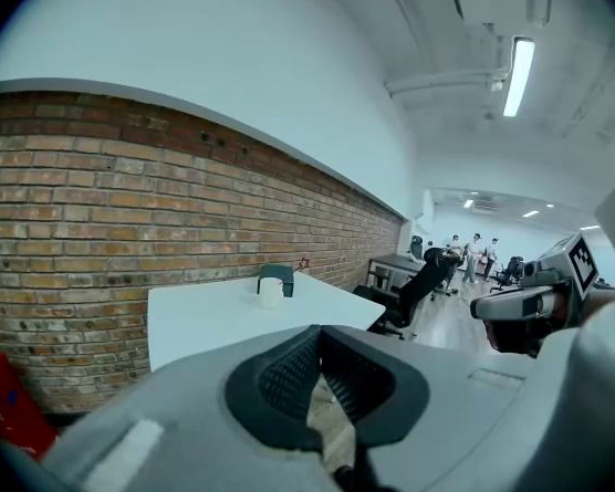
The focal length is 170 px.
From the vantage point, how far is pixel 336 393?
0.249 feet

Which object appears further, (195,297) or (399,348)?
(195,297)

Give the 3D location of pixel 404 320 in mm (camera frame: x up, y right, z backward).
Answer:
(-658, 849, -1269)

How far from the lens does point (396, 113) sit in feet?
5.379

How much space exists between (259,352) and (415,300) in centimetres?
157.0

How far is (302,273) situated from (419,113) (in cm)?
306.1

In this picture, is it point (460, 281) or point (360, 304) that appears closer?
point (360, 304)

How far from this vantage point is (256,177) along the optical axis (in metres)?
0.774

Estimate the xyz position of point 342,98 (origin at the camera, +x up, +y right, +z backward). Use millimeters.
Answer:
(994, 223, -895)

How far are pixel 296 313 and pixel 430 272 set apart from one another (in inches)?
50.92

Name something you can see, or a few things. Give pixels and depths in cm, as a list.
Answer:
- star stick (304, 263): 113.8 cm

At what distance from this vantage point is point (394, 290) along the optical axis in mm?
2901

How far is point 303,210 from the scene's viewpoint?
3.421 feet

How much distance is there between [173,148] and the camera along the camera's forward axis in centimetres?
49.1

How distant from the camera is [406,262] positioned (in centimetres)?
201.5

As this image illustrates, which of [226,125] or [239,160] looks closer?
[226,125]

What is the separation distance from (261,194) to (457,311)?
11.476ft

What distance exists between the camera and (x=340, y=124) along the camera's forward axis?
0.930m
